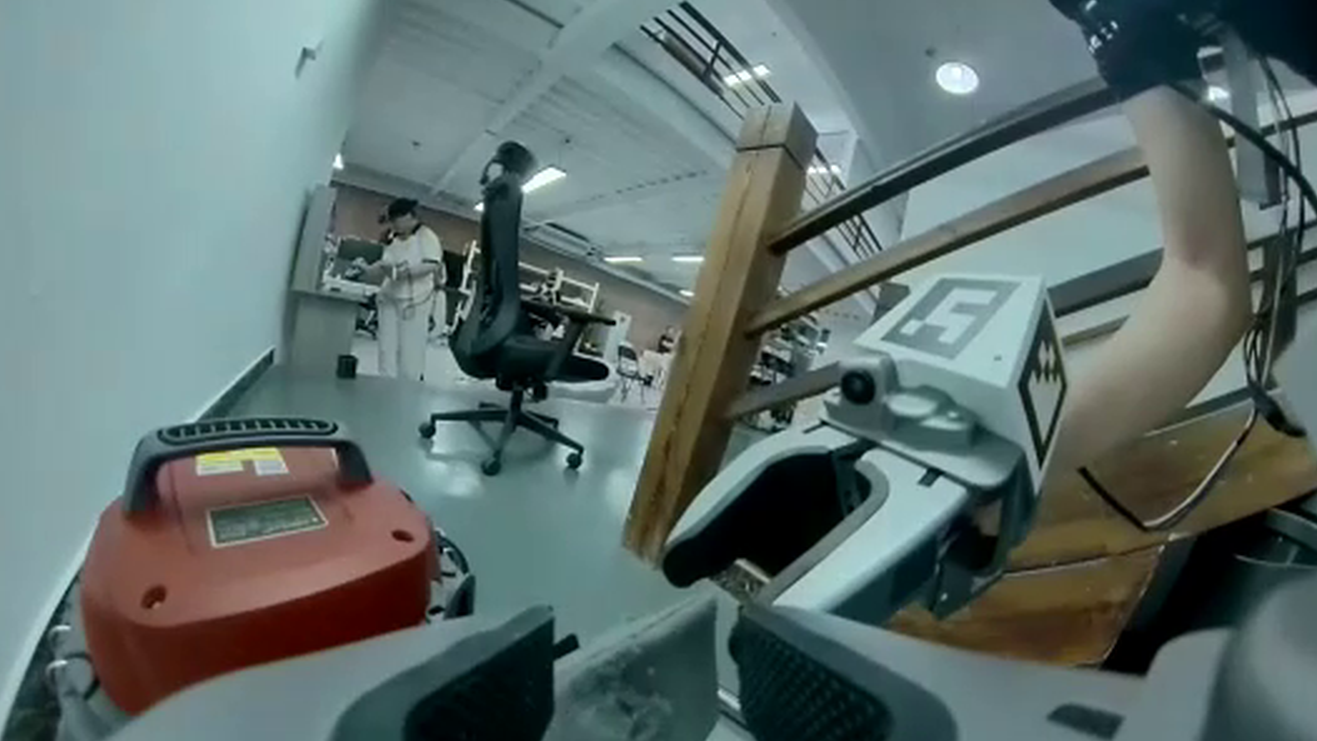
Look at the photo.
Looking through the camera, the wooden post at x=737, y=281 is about 857 mm away.
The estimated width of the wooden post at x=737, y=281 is 188 mm.
